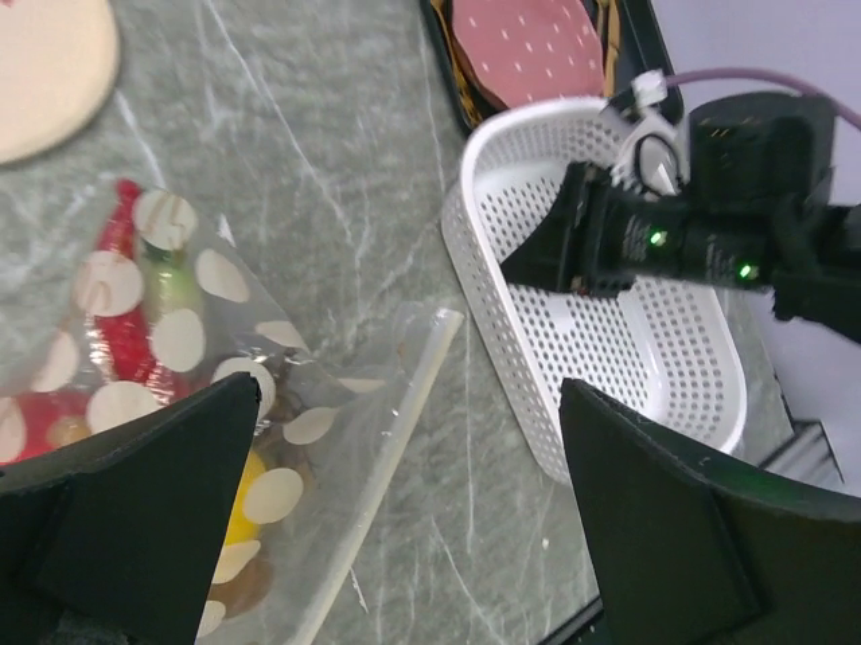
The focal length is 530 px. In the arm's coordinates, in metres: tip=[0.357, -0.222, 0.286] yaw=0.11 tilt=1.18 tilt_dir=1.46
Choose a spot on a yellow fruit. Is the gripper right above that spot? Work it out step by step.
Yellow fruit: at (240, 530)
Spot straight below the gripper: (306, 413)
Offset right in the image ≈ -0.021 m
Offset up in the image ≈ -0.054 m
Image right, in the arm's axes = (cos(yaw), sin(yaw)) = (cos(0.11), sin(0.11)) = (0.994, 0.110)
Image up, in the arm's axes = (-sin(yaw), cos(yaw)) = (-0.110, 0.994)
Move = offset right * image right + offset up * image up = -0.021 * (0.994, 0.110) + (-0.054) * (-0.110, 0.994) = (-0.015, -0.056) m
New position = tip + move = (0.357, -0.222) + (-0.015, -0.056) = (0.342, -0.278) m
Length of the move = sqrt((-0.015)^2 + (-0.056)^2) = 0.058 m
Lined up (within 0.02 m)? 0.058 >= 0.02, so no
